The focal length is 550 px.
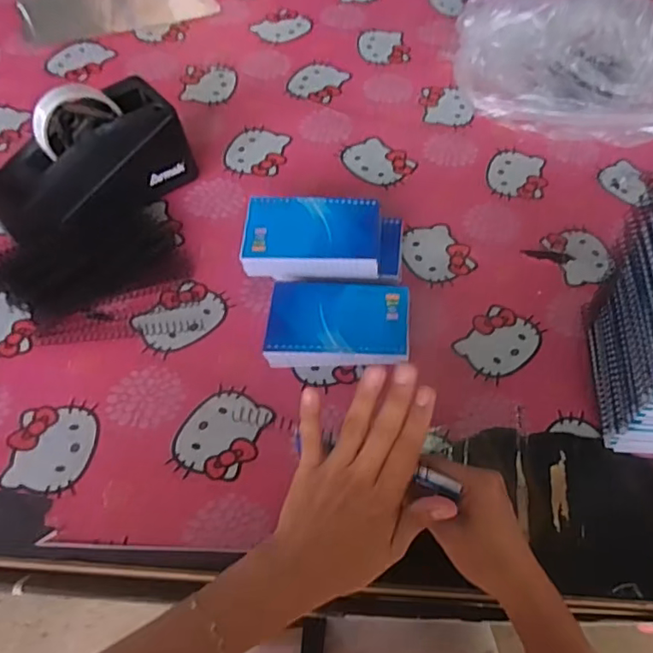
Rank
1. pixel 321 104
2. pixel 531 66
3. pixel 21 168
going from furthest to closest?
pixel 321 104 > pixel 531 66 > pixel 21 168

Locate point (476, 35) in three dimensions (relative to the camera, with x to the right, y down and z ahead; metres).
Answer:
(0.202, -0.373, 0.726)

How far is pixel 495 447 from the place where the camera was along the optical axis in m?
0.477

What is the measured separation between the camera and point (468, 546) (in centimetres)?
37.2

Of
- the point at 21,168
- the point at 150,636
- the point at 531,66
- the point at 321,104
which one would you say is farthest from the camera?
the point at 321,104

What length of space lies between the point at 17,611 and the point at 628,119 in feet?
5.119

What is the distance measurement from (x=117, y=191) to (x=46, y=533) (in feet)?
1.165

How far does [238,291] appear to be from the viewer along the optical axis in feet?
2.016

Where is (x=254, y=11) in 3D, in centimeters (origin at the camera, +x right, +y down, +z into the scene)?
(-9.6, -47.9, 93.7)

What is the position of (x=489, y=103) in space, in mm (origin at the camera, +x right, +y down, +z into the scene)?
(220, -288, 723)

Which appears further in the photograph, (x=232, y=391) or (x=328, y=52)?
(x=328, y=52)

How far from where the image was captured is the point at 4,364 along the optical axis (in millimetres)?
588

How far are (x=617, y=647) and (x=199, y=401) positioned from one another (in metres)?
1.165

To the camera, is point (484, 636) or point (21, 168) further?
point (21, 168)

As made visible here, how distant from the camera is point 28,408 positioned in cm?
55.4

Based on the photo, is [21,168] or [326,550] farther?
[21,168]

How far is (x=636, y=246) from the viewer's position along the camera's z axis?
415mm

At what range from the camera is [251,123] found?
771 millimetres

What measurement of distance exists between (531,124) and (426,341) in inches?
14.21

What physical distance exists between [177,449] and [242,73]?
55.7 centimetres

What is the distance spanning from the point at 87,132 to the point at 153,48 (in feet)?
1.038

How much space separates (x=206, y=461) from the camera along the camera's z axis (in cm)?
50.5

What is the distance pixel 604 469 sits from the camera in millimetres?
454
